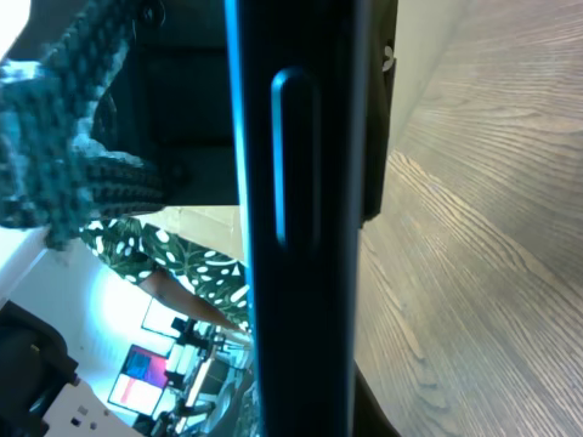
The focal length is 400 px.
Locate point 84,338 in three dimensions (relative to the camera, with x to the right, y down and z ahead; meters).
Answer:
(-1.854, 1.077, 3.661)

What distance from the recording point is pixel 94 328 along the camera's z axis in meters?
3.666

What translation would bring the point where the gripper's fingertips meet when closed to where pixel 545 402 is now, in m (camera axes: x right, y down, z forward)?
(0.172, 0.095, 0.168)

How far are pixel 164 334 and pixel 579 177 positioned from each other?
3.773m

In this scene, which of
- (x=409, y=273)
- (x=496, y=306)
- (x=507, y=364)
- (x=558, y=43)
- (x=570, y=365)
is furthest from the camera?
(x=409, y=273)

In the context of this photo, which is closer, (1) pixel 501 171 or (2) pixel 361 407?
(2) pixel 361 407

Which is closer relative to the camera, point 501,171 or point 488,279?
point 488,279

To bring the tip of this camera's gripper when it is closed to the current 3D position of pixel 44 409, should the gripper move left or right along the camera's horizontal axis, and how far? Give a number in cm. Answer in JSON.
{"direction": "left", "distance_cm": 19.5}

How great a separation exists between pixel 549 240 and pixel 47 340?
16.75 inches

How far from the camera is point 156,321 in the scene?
3655mm

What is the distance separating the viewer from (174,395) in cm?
348.5

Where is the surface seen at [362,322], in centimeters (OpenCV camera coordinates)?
(11.0, 15.9, 59.7)

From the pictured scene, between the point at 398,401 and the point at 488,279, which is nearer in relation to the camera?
the point at 488,279

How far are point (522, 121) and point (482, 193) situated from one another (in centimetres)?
8.6

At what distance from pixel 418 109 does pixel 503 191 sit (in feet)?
1.195

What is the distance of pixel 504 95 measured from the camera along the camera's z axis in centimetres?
45.7

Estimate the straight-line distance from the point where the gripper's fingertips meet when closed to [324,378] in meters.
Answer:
0.039

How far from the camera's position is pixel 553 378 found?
0.265 m

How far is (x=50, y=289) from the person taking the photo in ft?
12.012

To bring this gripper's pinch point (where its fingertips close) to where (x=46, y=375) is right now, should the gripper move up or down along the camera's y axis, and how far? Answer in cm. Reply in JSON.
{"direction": "down", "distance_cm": 9.1}

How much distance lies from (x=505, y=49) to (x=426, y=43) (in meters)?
0.266

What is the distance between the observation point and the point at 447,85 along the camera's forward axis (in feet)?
2.062

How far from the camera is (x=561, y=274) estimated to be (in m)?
0.289

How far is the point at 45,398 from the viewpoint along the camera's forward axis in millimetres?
319

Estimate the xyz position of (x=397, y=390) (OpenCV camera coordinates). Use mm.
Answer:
(122, 196, 442)

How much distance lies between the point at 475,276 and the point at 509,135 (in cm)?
16.4

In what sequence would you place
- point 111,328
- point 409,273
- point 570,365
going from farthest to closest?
1. point 111,328
2. point 409,273
3. point 570,365
